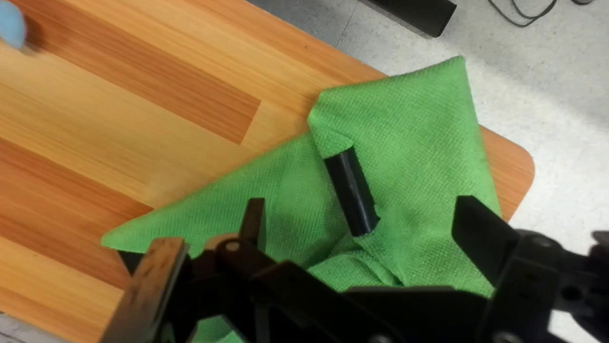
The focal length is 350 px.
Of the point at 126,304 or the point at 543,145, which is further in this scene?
the point at 543,145

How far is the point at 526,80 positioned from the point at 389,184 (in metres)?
0.812

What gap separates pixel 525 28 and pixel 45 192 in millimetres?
954

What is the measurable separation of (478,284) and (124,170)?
229mm

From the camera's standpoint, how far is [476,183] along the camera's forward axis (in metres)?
0.200

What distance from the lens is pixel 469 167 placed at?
19.8 centimetres

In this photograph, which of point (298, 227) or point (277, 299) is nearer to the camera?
point (277, 299)

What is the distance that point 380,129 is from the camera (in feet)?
0.662

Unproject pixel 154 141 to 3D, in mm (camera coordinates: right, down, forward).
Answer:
(-94, -20, 217)

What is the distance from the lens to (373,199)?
0.693 ft

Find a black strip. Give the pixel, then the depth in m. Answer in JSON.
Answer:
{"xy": [350, 190], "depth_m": 0.202}

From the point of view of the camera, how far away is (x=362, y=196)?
204mm

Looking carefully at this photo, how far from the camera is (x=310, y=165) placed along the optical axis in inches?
8.49

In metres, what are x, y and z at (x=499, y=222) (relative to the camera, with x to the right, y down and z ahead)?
(0.072, 0.018, 0.131)

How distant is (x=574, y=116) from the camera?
0.842 m

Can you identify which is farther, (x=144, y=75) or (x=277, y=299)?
(x=144, y=75)

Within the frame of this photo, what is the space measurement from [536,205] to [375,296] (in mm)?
988

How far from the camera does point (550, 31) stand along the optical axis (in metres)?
0.806
